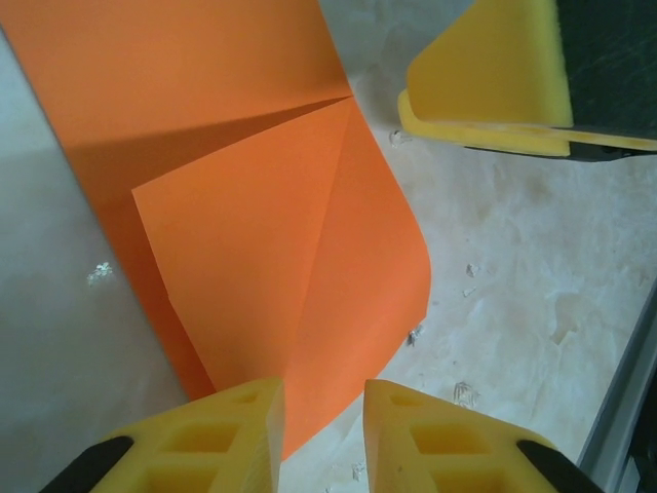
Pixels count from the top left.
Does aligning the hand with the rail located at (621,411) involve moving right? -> yes
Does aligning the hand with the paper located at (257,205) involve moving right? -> no
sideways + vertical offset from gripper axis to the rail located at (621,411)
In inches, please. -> 8 to the right, 6 down
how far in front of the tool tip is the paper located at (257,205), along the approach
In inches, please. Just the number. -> 2
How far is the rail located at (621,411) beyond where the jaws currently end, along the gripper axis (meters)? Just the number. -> 0.13
